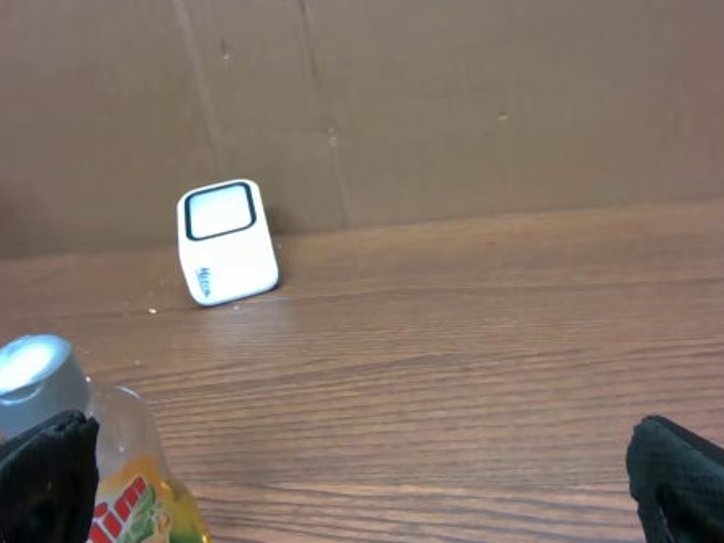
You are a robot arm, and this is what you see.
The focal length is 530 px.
To center on the yellow bottle, the arm must translate left.
Moving straight along its axis, the tool tip reaches the level of the yellow bottle after 69 mm.
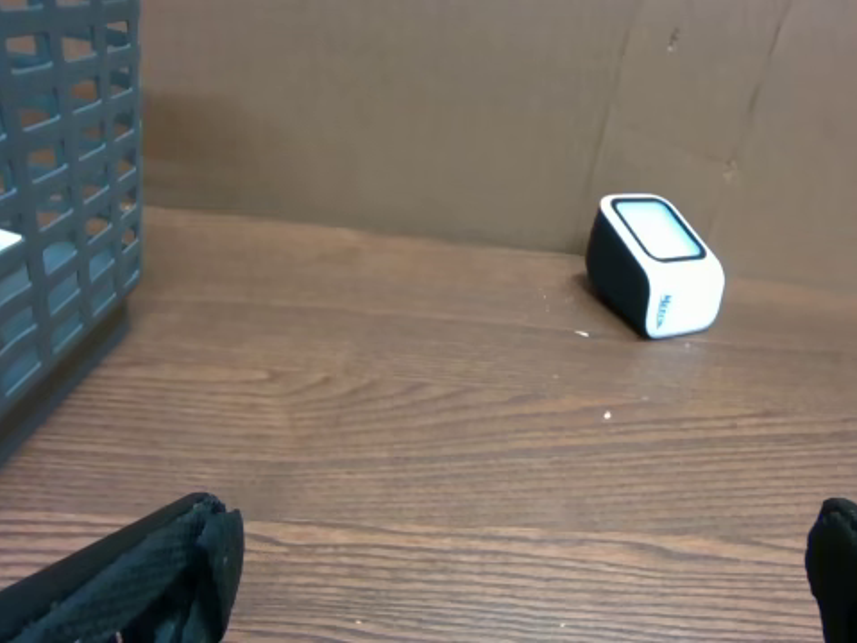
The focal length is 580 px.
To center on the grey plastic lattice basket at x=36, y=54, the arm must translate left.
Moving straight along its axis, the tool tip reaches the level of the grey plastic lattice basket after 195 mm.
